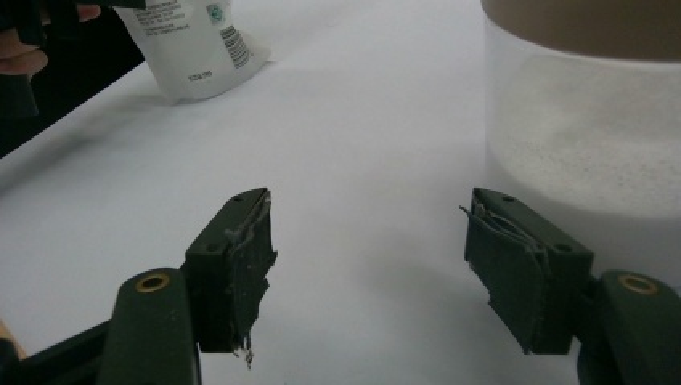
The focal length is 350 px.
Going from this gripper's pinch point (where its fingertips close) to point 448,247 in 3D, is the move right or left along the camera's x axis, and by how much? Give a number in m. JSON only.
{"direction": "right", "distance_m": 0.033}

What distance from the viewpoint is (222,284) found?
0.07m

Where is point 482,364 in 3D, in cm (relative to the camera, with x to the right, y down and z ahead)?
(4.3, 5.2, 10.4)

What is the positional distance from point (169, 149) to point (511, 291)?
0.24 metres

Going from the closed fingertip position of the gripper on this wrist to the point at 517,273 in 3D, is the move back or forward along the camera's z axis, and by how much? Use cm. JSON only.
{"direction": "back", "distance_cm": 3.8}

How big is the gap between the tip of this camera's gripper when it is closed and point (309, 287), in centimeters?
4.7

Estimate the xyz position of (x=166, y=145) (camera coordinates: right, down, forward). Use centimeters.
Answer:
(-12.7, -3.4, 25.4)

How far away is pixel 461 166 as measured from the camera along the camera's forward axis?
159mm

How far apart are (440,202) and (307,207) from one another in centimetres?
6.3

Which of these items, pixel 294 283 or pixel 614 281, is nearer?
pixel 614 281

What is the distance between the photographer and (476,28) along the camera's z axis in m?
0.24

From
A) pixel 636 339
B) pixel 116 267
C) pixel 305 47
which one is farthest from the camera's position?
pixel 305 47

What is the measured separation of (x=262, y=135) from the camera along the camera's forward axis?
0.23 metres

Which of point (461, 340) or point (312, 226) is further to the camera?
point (312, 226)

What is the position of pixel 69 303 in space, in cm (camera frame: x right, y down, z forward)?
(-13.5, 5.6, 17.4)

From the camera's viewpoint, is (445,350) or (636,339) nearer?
(636,339)

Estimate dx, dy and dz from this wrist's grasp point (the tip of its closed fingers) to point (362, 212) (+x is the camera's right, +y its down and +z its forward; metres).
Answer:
(0.001, 0.003, 0.046)

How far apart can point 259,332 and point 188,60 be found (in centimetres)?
22.1

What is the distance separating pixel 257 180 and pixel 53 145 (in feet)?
0.82

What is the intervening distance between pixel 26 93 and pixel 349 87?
25.1 centimetres

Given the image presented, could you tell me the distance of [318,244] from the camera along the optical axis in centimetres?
15.3

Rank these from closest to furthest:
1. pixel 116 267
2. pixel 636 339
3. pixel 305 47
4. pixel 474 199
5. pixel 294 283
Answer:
pixel 636 339 < pixel 474 199 < pixel 294 283 < pixel 116 267 < pixel 305 47

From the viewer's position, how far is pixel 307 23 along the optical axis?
33.5 centimetres

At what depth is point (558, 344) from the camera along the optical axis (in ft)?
0.23

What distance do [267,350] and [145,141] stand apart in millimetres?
211

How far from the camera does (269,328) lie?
0.13 m

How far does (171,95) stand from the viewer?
294 mm
